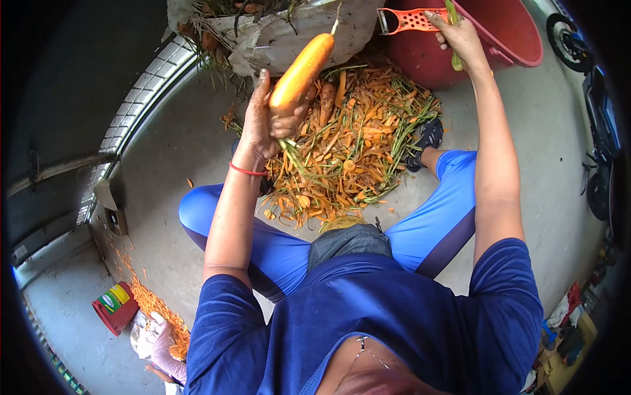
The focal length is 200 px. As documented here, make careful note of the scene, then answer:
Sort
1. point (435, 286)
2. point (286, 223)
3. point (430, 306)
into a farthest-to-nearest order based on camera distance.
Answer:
point (286, 223) → point (435, 286) → point (430, 306)

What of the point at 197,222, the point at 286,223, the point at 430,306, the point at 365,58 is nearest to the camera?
the point at 430,306

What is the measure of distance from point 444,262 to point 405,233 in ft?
0.387

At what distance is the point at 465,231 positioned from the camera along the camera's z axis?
325mm

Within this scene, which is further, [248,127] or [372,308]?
[248,127]

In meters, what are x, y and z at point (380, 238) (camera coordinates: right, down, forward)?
(0.138, 0.086, 0.417)

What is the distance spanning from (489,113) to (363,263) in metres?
0.336

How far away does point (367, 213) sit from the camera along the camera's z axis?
834mm

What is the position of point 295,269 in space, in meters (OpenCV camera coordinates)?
(-0.047, 0.157, 0.428)

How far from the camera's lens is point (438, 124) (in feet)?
2.232

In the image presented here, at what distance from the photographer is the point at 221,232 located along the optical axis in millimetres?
294

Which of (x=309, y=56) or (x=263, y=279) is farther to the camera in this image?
(x=263, y=279)

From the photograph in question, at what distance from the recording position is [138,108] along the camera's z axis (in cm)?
74.8

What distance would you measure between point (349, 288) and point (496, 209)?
248mm

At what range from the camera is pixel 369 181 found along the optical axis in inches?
28.62

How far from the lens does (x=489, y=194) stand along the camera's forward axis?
0.227m

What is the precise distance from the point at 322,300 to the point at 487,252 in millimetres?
227

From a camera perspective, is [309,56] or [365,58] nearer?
[309,56]

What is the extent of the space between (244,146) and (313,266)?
30.2cm

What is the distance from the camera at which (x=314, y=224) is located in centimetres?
86.4

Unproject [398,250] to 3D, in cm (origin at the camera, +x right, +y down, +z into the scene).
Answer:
(18.6, 11.8, 42.5)

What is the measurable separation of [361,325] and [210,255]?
0.251 meters

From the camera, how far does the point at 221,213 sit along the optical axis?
29.3cm
